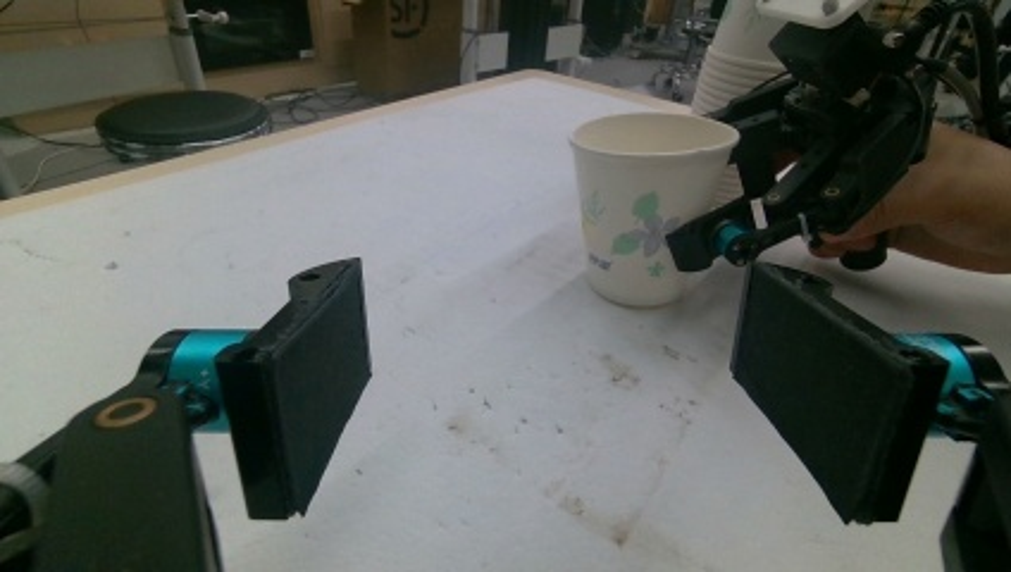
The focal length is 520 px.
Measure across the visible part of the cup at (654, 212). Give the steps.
Physical span ≈ 10.2 cm
Edges: (654, 113), (654, 303)
Span in the image = 303 − 113 = 190 px
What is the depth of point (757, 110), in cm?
28.3
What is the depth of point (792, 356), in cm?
8.9
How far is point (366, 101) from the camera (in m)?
2.555
